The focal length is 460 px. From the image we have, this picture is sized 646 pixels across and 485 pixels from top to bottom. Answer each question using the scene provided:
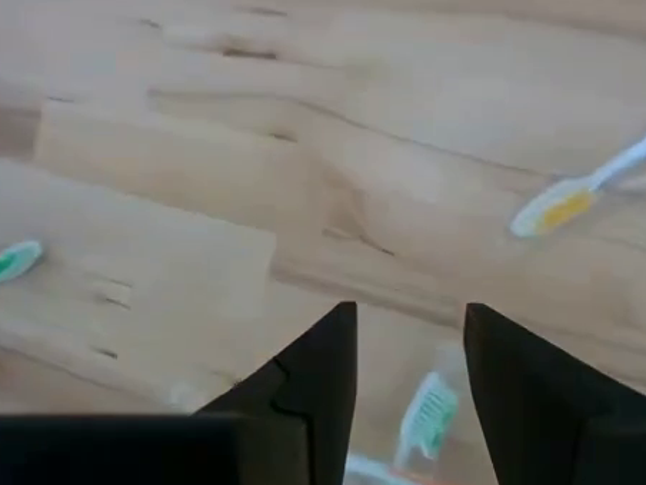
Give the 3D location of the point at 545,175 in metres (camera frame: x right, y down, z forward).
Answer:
(0.091, -0.028, 0.182)

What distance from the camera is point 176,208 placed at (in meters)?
0.24

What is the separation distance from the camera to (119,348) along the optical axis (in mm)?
248

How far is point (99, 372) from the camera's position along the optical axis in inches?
9.91

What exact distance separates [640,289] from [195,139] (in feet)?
0.69

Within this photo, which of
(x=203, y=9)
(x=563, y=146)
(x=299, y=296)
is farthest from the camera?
(x=203, y=9)

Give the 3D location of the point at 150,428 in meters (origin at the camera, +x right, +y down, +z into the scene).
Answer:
(-0.013, 0.015, 0.038)

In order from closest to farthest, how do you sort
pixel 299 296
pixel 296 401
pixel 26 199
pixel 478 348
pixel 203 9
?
pixel 296 401 → pixel 478 348 → pixel 299 296 → pixel 203 9 → pixel 26 199

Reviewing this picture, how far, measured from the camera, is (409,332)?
19.9cm

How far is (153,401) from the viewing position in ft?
0.79

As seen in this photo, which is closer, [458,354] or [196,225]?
[458,354]

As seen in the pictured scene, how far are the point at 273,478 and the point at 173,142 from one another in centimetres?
21.9

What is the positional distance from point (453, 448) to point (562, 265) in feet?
0.29

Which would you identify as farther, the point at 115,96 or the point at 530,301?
the point at 115,96

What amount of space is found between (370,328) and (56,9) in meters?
0.24

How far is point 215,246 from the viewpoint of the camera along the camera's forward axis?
0.23 metres

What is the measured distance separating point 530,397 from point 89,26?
0.933 feet

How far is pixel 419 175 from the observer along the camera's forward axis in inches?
7.85

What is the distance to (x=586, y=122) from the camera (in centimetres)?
17.7

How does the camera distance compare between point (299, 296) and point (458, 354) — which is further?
point (299, 296)

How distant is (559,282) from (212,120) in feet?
0.58

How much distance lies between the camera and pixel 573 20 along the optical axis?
0.18m

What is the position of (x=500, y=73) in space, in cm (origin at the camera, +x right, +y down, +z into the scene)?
(7.5, -7.1, 18.9)
